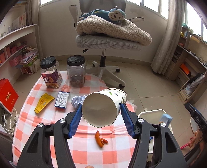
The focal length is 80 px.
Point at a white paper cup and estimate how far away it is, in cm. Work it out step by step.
Pixel: (103, 107)
Opposite edges: (87, 96), (118, 114)
Span in pixels = √((118 - 87)² + (114 - 96)²) = 36 px
Physical span ≈ 5.0 cm
Distance from the camera = focal length · physical span / span in pixels = 80 · 5.0 / 36 = 11.1 cm
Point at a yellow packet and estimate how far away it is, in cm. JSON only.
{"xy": [43, 102], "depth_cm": 32.5}
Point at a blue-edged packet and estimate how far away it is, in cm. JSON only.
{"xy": [62, 99], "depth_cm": 34.6}
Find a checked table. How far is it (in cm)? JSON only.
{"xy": [80, 146], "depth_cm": 22.7}
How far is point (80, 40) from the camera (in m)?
0.386
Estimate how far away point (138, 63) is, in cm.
132.4
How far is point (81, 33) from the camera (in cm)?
40.0
